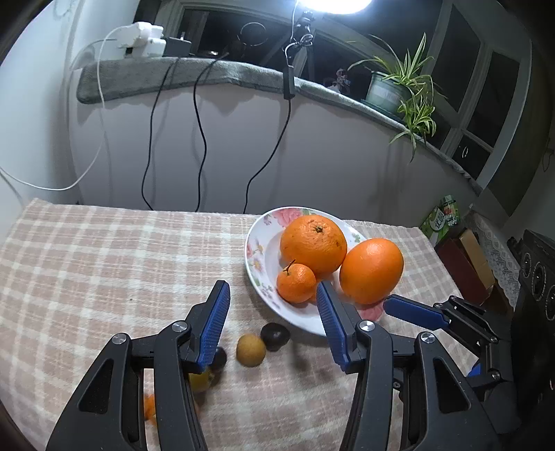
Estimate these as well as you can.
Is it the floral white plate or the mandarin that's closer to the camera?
mandarin

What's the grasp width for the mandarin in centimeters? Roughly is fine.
4

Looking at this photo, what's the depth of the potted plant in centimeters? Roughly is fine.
39

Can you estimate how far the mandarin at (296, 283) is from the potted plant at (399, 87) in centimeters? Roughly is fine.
56

